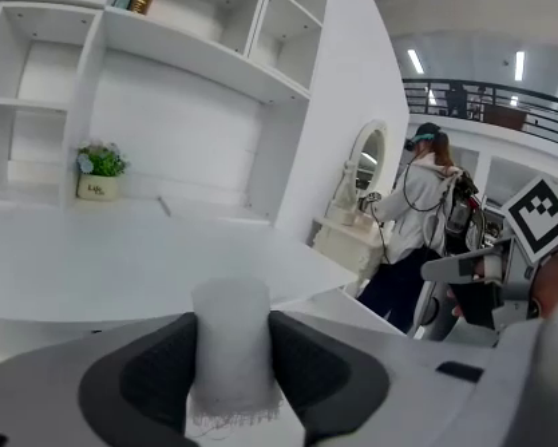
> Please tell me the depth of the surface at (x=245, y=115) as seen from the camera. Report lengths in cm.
79.8 centimeters
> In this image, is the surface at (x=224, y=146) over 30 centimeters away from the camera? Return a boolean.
true
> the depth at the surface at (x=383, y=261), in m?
1.246 meters
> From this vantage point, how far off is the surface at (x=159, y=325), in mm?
71 millimeters
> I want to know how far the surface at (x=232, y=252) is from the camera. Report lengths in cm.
46.1 centimeters
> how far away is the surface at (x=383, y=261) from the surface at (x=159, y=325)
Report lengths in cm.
138.4 centimeters
